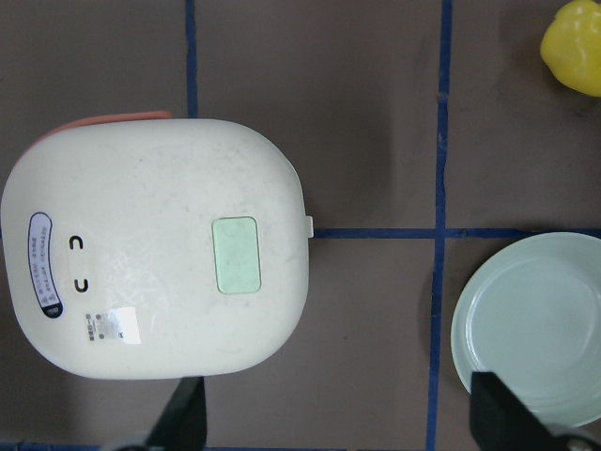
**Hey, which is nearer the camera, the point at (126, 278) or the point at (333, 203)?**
the point at (126, 278)

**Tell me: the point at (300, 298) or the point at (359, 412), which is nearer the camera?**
the point at (300, 298)

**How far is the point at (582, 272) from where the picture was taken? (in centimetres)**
around 43 centimeters

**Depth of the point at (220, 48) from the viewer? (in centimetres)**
around 42 centimeters

